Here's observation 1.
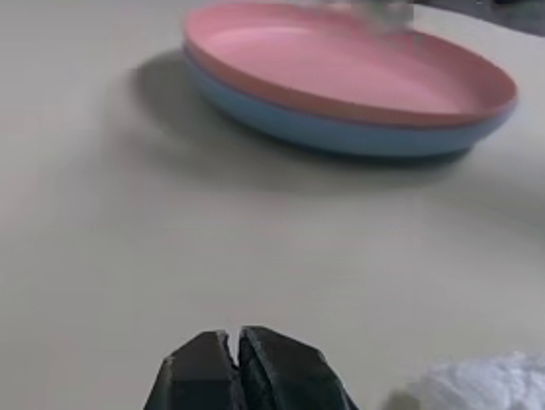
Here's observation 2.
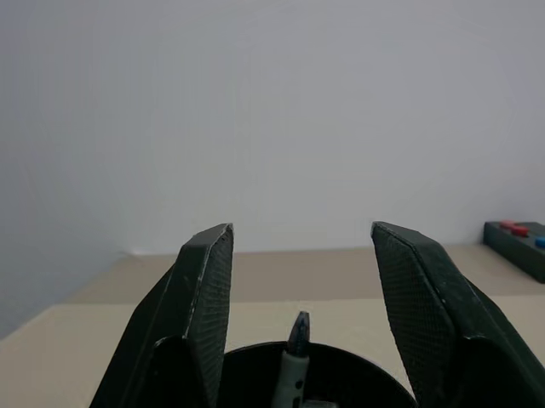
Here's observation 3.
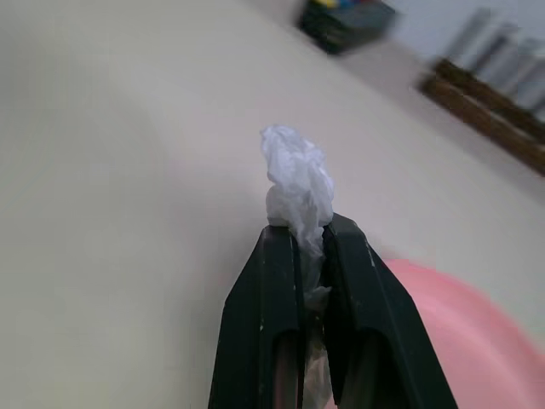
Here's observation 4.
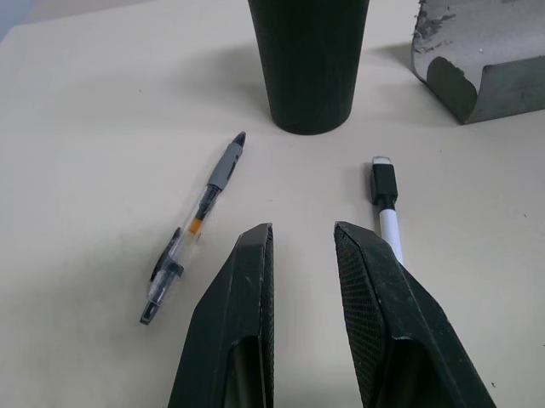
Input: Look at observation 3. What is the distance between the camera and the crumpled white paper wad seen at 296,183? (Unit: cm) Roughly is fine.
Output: Roughly 8 cm.
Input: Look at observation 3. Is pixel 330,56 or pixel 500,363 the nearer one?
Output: Pixel 500,363.
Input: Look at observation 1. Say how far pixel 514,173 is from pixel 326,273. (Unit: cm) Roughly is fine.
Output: ~16 cm
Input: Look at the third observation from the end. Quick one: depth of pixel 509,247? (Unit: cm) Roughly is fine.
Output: Looks like 53 cm.
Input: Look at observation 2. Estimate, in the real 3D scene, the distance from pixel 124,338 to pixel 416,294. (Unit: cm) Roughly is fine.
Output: Around 6 cm.
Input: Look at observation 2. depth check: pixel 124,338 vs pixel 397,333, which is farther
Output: Pixel 397,333, by depth.
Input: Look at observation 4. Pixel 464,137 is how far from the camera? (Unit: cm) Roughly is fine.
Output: Pixel 464,137 sits about 22 cm away.
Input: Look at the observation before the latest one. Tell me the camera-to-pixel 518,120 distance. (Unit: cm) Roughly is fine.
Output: The camera is 49 cm from pixel 518,120.
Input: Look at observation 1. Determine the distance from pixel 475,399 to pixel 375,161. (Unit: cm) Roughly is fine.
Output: roughly 20 cm
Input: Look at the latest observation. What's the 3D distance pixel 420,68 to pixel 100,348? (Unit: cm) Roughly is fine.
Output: Around 30 cm.
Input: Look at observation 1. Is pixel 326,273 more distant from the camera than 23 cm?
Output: yes
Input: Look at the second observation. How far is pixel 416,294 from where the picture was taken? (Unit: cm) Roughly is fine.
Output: About 7 cm from the camera.
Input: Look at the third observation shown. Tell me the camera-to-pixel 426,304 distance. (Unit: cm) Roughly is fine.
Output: 22 cm.
